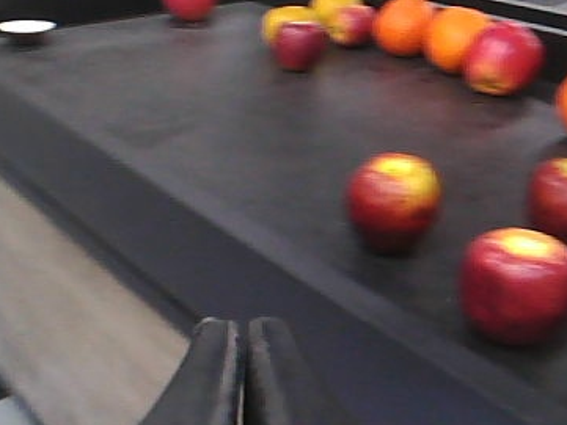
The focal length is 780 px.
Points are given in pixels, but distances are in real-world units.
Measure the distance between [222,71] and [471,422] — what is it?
0.817 metres

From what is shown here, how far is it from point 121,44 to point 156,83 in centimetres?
21.9

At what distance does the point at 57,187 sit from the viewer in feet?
2.588

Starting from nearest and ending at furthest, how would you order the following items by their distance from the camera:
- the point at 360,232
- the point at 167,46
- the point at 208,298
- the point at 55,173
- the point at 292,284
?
the point at 292,284
the point at 208,298
the point at 360,232
the point at 55,173
the point at 167,46

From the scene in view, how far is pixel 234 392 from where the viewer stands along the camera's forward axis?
95 mm

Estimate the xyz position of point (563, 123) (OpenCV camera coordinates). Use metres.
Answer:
(0.349, -0.113, 0.996)

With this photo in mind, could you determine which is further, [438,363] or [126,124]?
[126,124]

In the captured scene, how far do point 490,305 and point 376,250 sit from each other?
0.147 meters

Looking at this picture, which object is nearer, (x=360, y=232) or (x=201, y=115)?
(x=360, y=232)

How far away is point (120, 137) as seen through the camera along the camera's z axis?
902 millimetres

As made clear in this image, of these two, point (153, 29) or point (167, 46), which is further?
point (153, 29)

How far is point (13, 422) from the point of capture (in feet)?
4.842

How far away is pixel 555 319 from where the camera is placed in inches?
21.48

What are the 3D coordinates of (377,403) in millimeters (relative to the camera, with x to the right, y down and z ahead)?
(56, 115, 476)

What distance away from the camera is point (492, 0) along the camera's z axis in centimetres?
130.9

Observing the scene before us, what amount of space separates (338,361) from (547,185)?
0.273 metres

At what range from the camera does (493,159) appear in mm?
884

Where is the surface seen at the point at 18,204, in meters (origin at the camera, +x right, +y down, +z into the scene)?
(-0.380, -0.011, 1.096)

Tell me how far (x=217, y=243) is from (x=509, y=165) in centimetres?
41.9

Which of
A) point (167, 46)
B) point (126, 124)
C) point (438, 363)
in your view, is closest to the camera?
point (438, 363)

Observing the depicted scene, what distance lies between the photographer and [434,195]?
25.80 inches

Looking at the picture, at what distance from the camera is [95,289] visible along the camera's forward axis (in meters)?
0.950

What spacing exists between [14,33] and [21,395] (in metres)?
0.617
